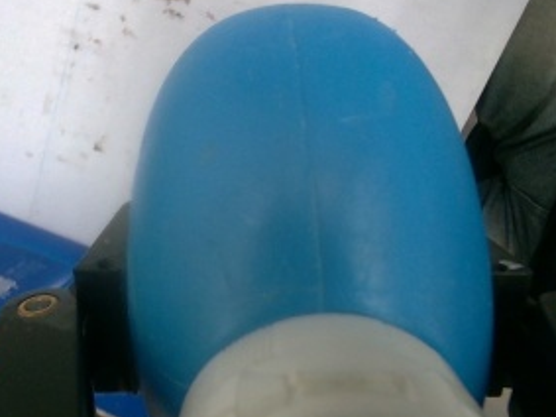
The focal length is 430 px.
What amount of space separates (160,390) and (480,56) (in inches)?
12.87

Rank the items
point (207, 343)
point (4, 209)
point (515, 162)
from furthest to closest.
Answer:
point (515, 162) > point (4, 209) > point (207, 343)

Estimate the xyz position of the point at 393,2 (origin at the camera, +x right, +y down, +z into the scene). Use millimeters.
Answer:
(80, -144, 305)

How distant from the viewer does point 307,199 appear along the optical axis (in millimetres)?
68

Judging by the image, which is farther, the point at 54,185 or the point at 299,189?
the point at 54,185

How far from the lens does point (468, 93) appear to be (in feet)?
1.06

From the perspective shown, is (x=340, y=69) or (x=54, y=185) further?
(x=54, y=185)

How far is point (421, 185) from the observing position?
0.07m

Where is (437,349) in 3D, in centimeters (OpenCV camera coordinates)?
(2.4, 2.2, 6.8)

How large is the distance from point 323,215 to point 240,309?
0.02 meters

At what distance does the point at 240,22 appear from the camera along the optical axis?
8.6cm

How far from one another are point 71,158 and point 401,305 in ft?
1.06

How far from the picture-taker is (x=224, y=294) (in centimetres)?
6.6

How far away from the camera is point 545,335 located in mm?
71

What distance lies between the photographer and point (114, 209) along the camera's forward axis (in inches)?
13.32

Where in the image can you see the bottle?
(305, 172)

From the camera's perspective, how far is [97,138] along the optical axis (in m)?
0.32
